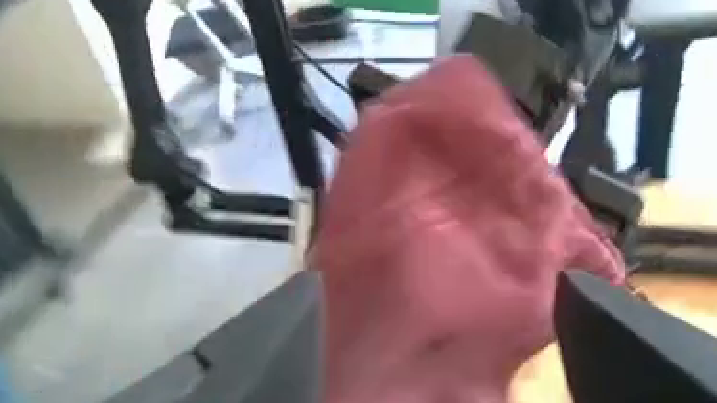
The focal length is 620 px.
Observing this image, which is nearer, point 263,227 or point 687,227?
point 687,227

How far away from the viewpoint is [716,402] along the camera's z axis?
0.062 m

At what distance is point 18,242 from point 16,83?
1.291 metres

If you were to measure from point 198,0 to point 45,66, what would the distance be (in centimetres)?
88.7

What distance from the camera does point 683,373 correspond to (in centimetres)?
6.7

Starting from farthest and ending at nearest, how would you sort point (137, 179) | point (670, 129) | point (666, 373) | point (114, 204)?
1. point (114, 204)
2. point (670, 129)
3. point (137, 179)
4. point (666, 373)

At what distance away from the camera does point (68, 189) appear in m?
2.900

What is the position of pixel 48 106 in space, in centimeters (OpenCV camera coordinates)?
(-163.0, -50.4, 334.9)

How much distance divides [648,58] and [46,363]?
1927mm

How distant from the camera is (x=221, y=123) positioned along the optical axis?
10.446 feet

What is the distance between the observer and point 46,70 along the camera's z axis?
10.462ft

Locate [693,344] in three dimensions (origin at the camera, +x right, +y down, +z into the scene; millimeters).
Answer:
(40, 17, 73)

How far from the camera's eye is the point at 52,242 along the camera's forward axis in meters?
2.557

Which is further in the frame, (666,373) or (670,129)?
(670,129)

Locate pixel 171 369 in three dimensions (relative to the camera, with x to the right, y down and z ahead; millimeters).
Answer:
(-20, 18, 70)

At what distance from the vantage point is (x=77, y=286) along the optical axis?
230.4 cm

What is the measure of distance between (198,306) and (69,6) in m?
1.733

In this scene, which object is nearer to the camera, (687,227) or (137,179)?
(687,227)

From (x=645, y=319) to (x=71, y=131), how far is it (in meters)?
3.688

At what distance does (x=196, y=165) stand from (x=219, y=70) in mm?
2331

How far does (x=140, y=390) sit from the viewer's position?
0.214 feet

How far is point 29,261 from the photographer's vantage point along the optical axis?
240.5 cm

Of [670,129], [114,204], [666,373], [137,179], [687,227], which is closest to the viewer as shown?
[666,373]
